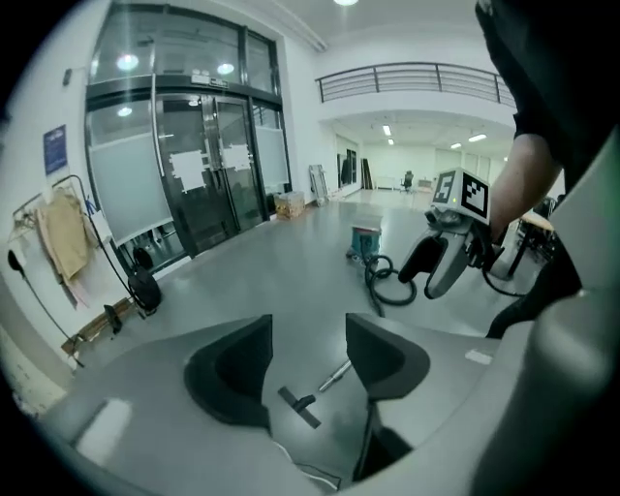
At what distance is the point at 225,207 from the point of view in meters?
2.138

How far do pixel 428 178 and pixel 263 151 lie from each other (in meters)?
6.323

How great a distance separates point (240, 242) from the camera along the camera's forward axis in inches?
85.42

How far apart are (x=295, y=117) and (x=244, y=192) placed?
1955mm

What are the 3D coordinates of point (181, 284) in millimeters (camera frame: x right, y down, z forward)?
(-1488, 447, 1328)

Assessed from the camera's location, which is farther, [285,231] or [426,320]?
[285,231]

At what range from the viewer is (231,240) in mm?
2261

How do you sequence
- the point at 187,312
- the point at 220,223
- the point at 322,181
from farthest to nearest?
the point at 322,181, the point at 220,223, the point at 187,312

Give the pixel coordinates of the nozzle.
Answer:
(300, 404)

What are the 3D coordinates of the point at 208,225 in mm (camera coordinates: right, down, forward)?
(-1571, -314, 1970)

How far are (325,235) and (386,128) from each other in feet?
13.740

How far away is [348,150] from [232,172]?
4.668m

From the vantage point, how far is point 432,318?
2.617ft

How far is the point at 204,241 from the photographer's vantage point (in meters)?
1.964

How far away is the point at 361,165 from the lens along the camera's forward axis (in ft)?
19.422

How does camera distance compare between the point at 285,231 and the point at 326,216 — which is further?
the point at 326,216

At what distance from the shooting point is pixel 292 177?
314.6cm

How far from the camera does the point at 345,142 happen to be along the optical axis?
4672mm

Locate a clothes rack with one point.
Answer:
[58,238]
